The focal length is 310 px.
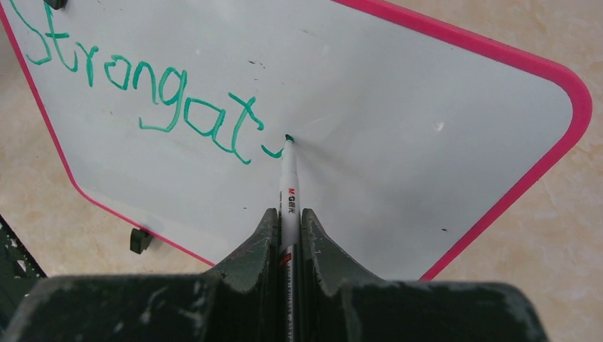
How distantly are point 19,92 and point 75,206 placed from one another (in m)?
0.180

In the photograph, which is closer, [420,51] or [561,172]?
[420,51]

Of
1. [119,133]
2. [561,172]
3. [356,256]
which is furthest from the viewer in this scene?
[561,172]

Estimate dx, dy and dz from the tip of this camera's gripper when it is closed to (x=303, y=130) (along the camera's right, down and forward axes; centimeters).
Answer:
(0.5, -4.5, 2.8)

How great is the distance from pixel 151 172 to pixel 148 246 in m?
0.139

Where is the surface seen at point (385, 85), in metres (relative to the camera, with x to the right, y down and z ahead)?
(0.040, -0.042, 0.146)

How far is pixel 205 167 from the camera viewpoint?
23.0cm

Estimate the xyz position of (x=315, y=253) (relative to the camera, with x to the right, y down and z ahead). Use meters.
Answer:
(0.004, 0.023, 0.088)

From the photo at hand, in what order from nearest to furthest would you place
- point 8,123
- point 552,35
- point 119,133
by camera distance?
point 119,133 < point 552,35 < point 8,123

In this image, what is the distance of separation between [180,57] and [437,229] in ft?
0.601

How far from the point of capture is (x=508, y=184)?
150 millimetres

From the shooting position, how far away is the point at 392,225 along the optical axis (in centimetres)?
19.3

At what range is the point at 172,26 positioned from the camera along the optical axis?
6.73 inches

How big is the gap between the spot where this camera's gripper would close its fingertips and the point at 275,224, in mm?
34

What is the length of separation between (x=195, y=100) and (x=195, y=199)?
9.6 centimetres

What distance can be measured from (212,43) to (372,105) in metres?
0.093

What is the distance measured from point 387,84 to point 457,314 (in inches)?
5.10

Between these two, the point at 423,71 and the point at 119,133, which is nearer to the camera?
the point at 423,71

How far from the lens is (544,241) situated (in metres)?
0.324

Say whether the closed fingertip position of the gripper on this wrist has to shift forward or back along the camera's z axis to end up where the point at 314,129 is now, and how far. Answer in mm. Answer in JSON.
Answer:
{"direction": "forward", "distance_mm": 26}

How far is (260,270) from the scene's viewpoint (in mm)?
75

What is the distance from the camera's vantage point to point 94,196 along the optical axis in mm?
317

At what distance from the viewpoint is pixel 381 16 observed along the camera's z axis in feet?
0.427

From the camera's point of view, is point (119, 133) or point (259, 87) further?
point (119, 133)

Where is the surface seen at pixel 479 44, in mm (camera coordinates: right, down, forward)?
(72, -52, 122)

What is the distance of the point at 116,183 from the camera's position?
0.946ft

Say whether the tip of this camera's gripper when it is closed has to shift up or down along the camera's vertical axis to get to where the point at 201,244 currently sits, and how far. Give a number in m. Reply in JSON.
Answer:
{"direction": "down", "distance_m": 0.050}
